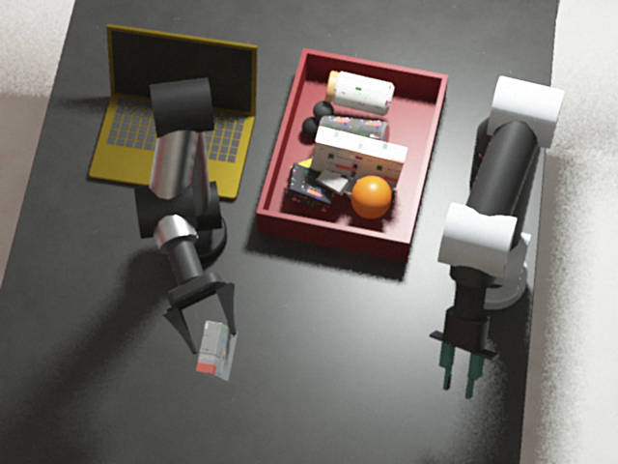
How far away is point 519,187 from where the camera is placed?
9.775ft

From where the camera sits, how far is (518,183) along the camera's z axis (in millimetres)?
2972

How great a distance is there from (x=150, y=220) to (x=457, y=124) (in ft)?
2.71

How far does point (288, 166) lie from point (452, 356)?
1.992ft

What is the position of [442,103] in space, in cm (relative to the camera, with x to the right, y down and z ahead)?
(27.0, -25.9, 350.0)

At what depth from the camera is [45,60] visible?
4.46 meters

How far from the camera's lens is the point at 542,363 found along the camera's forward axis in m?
4.03

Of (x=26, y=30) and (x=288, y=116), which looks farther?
(x=26, y=30)

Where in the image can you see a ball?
(310, 127)

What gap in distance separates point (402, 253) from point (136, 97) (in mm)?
651

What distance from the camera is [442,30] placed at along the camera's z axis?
364.4 cm

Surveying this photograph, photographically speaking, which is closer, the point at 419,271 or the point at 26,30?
the point at 419,271

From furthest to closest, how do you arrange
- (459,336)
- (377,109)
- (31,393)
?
(377,109) > (31,393) > (459,336)

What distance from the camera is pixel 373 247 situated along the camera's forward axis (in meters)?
3.35

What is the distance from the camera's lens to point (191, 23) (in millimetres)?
3653

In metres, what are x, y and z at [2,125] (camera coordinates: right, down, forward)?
(-0.772, -0.269, 4.362)

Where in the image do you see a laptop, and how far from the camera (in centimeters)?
[166,64], 345.8 centimeters

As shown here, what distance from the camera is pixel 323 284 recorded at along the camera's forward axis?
10.953 ft

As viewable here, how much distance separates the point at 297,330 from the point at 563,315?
3.326 feet
